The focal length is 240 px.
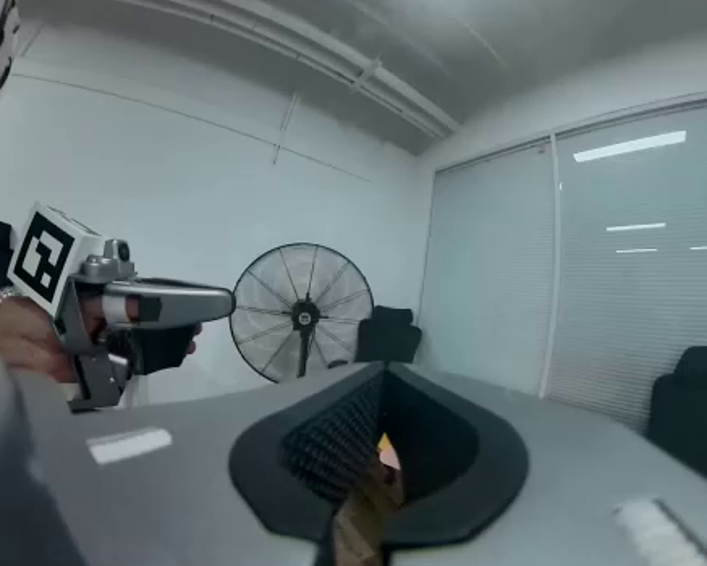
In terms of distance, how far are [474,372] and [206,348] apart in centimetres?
185.1

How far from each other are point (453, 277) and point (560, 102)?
150.6 cm

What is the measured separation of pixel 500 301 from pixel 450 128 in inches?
62.18

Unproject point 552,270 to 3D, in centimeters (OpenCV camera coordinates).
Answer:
(114.0, -3.5, 113.7)

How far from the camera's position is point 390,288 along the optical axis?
7.233 ft

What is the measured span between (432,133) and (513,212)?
45.44 inches

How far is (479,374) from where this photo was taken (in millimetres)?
1510

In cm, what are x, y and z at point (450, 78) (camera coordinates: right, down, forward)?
(86.7, -190.0, 167.3)

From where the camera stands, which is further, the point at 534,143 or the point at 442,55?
the point at 442,55

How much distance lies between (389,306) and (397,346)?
39.3cm

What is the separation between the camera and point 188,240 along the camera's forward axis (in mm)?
1476

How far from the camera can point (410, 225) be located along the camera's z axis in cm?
224.2

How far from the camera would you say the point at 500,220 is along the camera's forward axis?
4.785ft

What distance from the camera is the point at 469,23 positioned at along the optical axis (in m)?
0.949

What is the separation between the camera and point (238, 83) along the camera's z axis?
1455 millimetres

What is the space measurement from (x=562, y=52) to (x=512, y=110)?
62.0 centimetres

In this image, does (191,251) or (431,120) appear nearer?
(191,251)

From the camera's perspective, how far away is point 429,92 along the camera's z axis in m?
1.934

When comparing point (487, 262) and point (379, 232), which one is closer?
point (487, 262)

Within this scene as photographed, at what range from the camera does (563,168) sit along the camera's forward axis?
1.047 meters

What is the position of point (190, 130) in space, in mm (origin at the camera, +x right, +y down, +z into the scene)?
(-1190, -1013, 1373)
